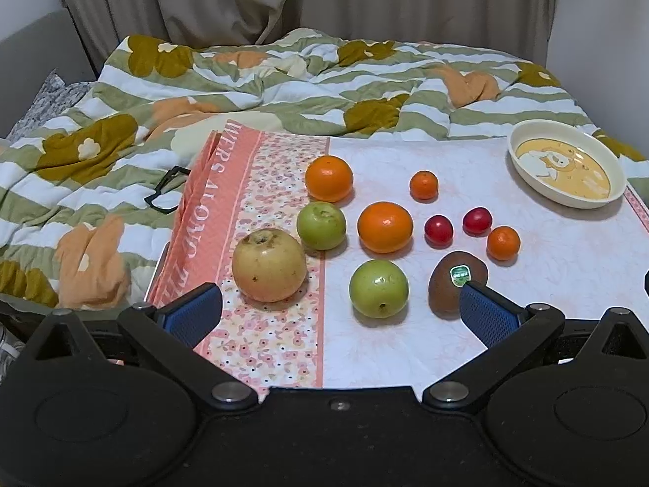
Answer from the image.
Before I do anything, I need to know how wide the green apple at (x=379, y=284) is.
[a] 12 millimeters
[b] 110 millimeters
[c] 25 millimeters
[d] 53 millimeters
d
What distance separates the brown kiksticker kiwi at (x=459, y=266) from the camera?
[a] 327 millimeters
[b] 538 millimeters
a
ok so the cream-white ceramic bowl at (x=528, y=129) and the green apple at (x=379, y=284), which one is further away from the camera in this shot
[a] the cream-white ceramic bowl
[b] the green apple
a
